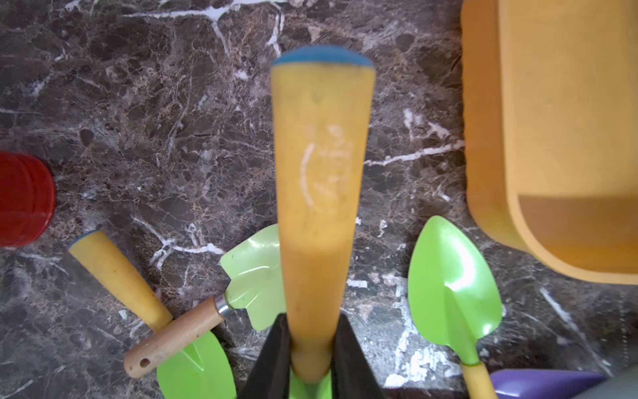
Suppose you trimmed away the right half of the picture. Would most of the green blade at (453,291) remain?
no
If the robot kept only the left half of the image, would the green blade still be visible?
no
